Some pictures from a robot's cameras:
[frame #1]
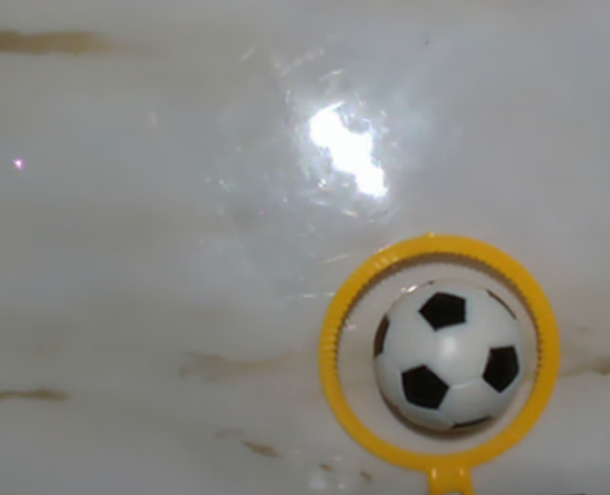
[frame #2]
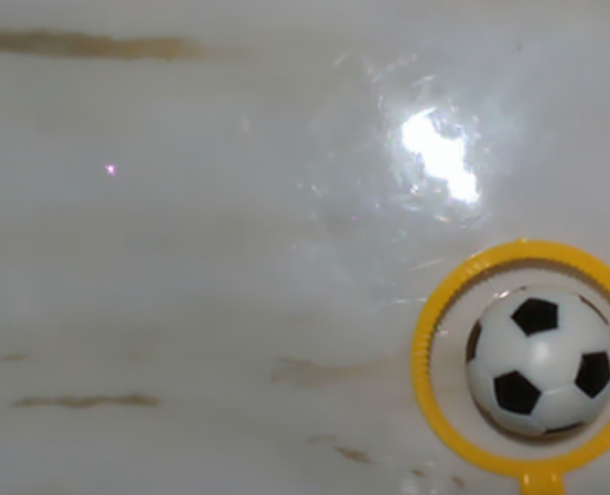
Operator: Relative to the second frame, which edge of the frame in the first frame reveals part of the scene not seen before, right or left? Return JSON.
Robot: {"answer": "right"}
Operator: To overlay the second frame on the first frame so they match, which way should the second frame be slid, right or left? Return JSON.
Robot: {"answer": "left"}
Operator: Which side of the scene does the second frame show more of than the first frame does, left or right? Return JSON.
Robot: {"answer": "left"}
